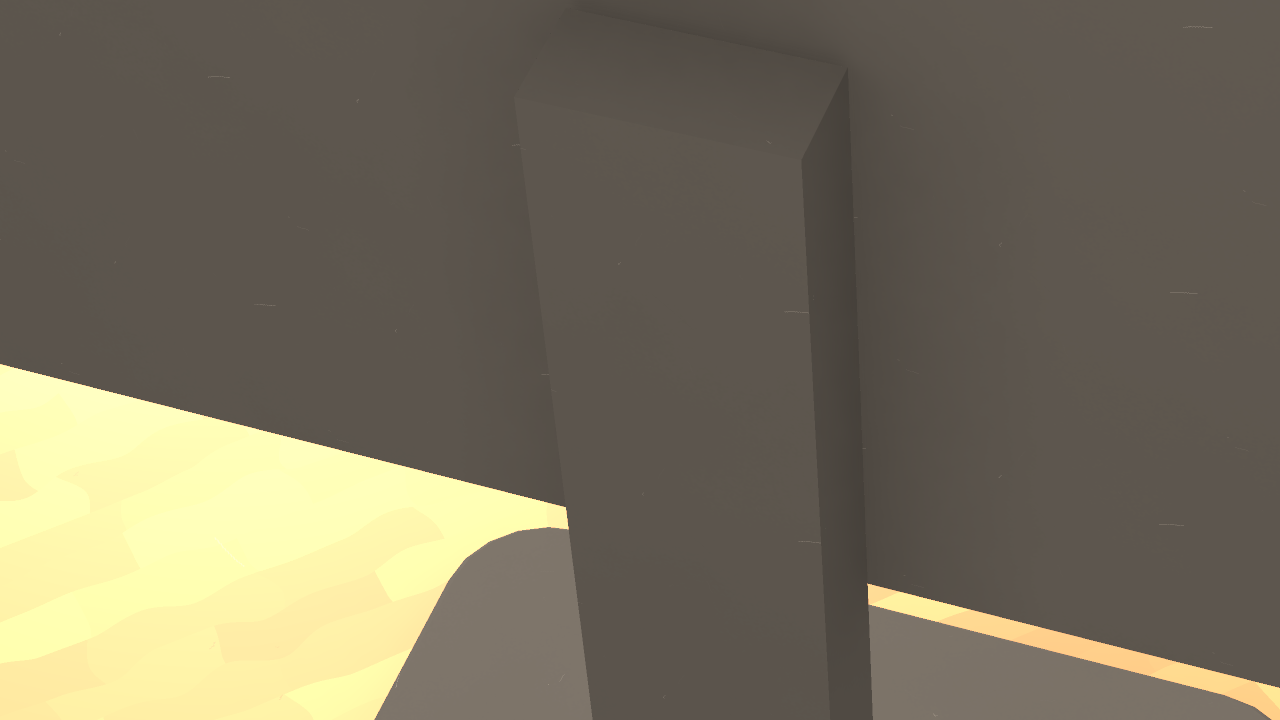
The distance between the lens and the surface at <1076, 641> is 95cm.
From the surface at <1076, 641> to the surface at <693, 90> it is 31cm.
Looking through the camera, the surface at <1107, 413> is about 73cm away.
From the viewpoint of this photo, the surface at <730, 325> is 72cm away.
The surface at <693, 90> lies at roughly 69cm from the camera.
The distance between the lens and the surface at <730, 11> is 69cm.
